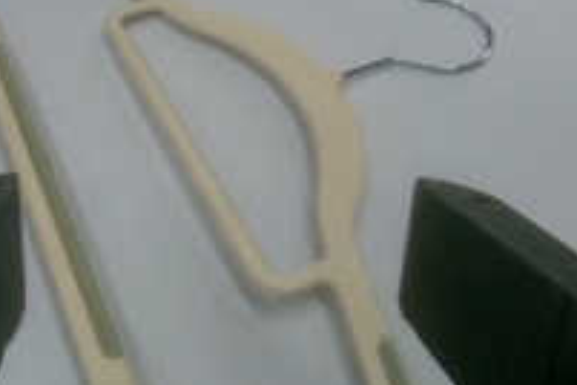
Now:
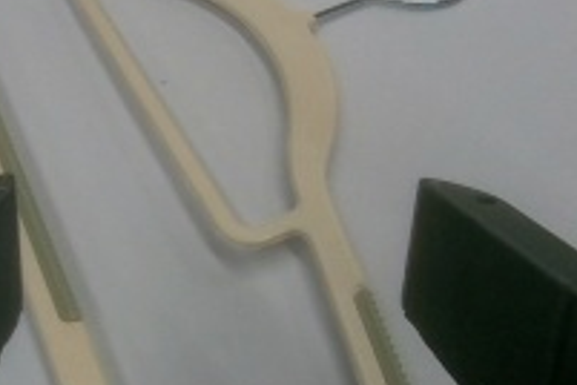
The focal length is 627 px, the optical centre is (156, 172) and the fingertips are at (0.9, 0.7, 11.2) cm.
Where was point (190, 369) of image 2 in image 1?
out of view
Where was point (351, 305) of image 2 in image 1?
[374, 355]
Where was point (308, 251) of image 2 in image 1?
[334, 301]
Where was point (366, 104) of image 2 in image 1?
[390, 162]
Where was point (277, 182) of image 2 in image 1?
[305, 233]
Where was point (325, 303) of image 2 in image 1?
[350, 351]
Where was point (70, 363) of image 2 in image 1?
out of view
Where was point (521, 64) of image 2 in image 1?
[535, 130]
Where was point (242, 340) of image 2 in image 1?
[272, 383]
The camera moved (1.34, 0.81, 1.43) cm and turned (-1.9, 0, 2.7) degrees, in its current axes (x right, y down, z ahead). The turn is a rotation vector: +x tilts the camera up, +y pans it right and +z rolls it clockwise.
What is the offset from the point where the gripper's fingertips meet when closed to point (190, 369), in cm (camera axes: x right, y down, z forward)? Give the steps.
In image 1: out of view, so can't triangulate
Depth by eye ~ 17.2 cm
Right of the camera = (x - centre x) * depth / focal length = (190 - 156) * 17.2 / 627 = 0.9 cm
Down from the camera = (y - centre y) * depth / focal length = (369 - 172) * 17.2 / 627 = 5.4 cm
From the fingertips = (right, down, depth) - fingertips = (0.9, 5.4, 17.2) - (0.9, 0.7, 11.2) = (0.0, 4.7, 6.0) cm
Would closing now pinch that exact spot? no
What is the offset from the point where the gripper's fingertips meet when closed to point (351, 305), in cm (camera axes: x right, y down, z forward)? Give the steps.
In image 1: (374, 355)
Lens distortion: small
Corrected for the turn = (374, 355) rotated by (1.9, 0, -2.7) degrees = (380, 322)
Disparity in x = 380 - 351 = 29 px
Pixels from centre = 380 - 156 = 224 px
Depth = (focal length * move right - pixels from centre * move ahead) / disparity = (627 * 1.34 - 224 * 1.43) / 29 = (840.18 - 320.32) / 29 = 519.86 / 29 = 17.9 cm
Right of the camera = (x - centre x) * depth / focal length = (351 - 156) * 17.9 / 627 = 5.6 cm
Down from the camera = (y - centre y) * depth / focal length = (305 - 172) * 17.9 / 627 = 3.8 cm
From the fingertips = (right, down, depth) - fingertips = (5.6, 3.8, 17.9) - (0.9, 0.7, 11.2) = (4.7, 3.1, 6.7) cm
Would closing now pinch that exact spot? no
